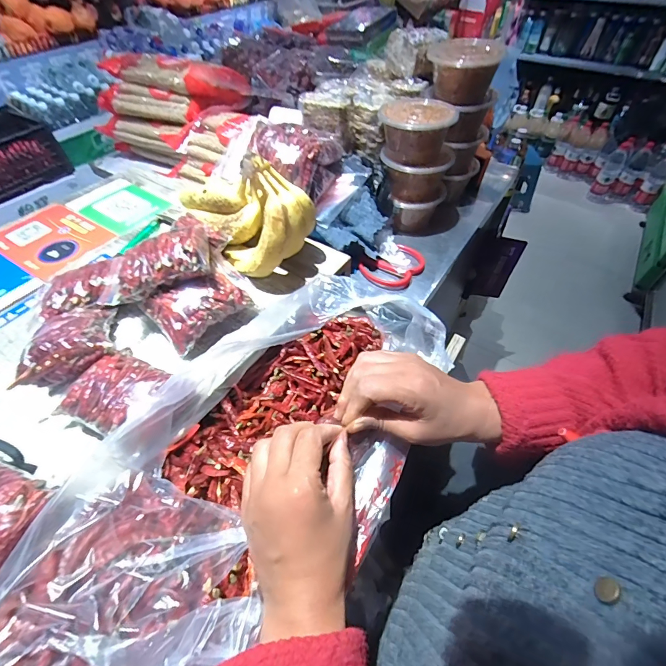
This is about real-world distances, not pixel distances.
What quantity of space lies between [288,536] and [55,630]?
13.9 cm

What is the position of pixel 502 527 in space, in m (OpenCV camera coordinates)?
(0.112, 0.128, 0.238)

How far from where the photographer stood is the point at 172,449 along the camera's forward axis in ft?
1.090

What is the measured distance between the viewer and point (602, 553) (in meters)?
0.190

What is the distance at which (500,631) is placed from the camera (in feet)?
0.590

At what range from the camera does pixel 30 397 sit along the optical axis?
0.365 metres

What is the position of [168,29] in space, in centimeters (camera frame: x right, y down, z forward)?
(-72.8, -134.0, 159.6)

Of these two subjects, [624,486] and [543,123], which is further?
[543,123]

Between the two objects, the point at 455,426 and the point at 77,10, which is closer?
the point at 455,426

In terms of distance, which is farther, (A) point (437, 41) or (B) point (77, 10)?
(B) point (77, 10)

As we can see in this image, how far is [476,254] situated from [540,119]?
5.517ft

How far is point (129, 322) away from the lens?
427 mm

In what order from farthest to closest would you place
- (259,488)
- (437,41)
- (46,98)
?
(46,98), (437,41), (259,488)

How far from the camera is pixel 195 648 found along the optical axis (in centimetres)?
23.0

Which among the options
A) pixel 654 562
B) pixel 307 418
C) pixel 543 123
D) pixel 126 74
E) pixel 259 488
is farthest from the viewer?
pixel 543 123

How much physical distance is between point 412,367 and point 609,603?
0.181m

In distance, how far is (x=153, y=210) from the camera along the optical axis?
584 mm

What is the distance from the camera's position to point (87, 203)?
22.94 inches

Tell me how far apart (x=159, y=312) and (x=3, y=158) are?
1.410 metres

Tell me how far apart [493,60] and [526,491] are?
56.4cm

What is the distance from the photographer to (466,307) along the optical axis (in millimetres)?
1519

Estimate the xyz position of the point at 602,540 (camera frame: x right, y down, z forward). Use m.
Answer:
(0.144, 0.111, 0.193)

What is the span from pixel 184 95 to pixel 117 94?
15.4 centimetres
